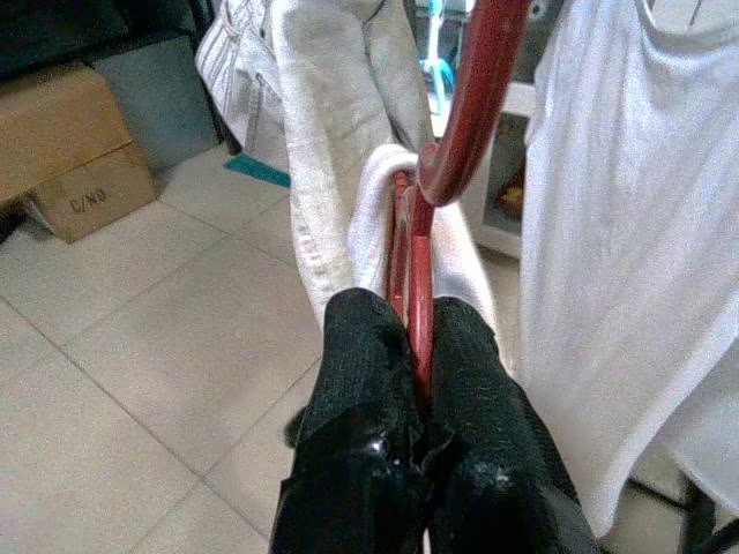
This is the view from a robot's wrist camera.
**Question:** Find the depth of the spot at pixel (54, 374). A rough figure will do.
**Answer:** I'd say 1.06 m.

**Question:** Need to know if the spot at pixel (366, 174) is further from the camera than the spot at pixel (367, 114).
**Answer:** no

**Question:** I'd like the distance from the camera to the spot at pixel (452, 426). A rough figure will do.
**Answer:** Roughly 0.06 m from the viewpoint.

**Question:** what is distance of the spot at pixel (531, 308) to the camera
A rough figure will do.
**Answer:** It's about 0.65 m away.

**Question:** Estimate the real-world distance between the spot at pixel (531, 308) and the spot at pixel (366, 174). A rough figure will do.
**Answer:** roughly 0.55 m

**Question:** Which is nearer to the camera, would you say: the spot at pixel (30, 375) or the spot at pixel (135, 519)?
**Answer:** The spot at pixel (135, 519) is the nearer one.

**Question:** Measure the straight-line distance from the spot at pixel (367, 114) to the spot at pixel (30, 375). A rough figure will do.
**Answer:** 1.04 m or so.

